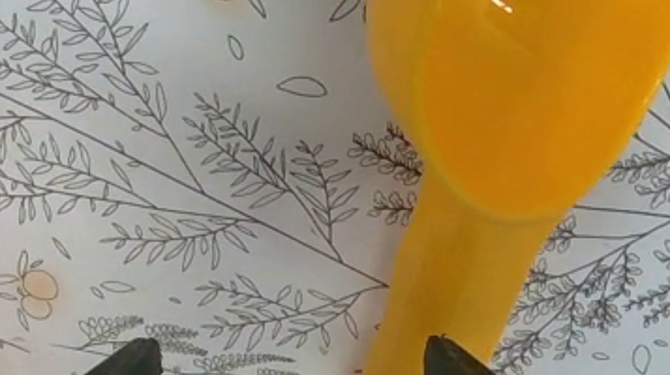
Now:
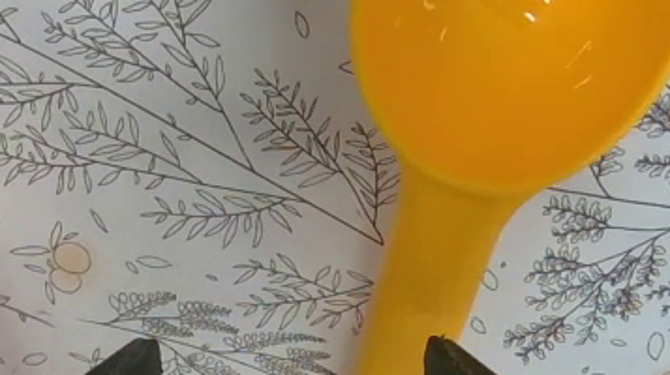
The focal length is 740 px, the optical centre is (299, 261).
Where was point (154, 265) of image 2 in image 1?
[119, 289]
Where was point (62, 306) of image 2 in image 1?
[36, 332]
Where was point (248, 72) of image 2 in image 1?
[188, 96]
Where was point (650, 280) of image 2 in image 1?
[626, 290]
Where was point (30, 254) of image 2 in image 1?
[1, 282]
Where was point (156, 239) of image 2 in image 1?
[118, 264]
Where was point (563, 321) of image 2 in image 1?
[538, 335]
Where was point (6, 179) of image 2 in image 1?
out of view
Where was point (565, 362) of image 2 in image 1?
out of view
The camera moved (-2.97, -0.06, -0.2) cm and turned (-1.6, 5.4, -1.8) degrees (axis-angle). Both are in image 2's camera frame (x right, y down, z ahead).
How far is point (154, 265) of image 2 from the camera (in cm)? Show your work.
In image 1: (119, 289)
Lens distortion: small
Without the rotation = (119, 289) rotated by (1.6, -5.4, 1.8) degrees = (43, 262)
Shift in x = 43 - 154 = -111 px
Pixels from centre = 43 - 299 = -256 px
Depth = (focal length × move right - pixels from centre × move ahead) / shift = (740 × (-2.97) - (-256) × (-0.2)) / (-111) = (-2197.8 - 51.2) / (-111) = -2249 / (-111) = 20.3 cm
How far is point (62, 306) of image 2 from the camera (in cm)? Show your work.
In image 1: (36, 332)
Lens distortion: small
Without the rotation = (36, 332) rotated by (1.6, -5.4, 1.8) degrees = (-47, 304)
Shift in x = -47 - 62 = -109 px
Pixels from centre = -47 - 299 = -346 px
Depth = (focal length × move right - pixels from centre × move ahead) / shift = (740 × (-2.97) - (-346) × (-0.2)) / (-109) = (-2197.8 - 69.2) / (-109) = -2267 / (-109) = 20.8 cm
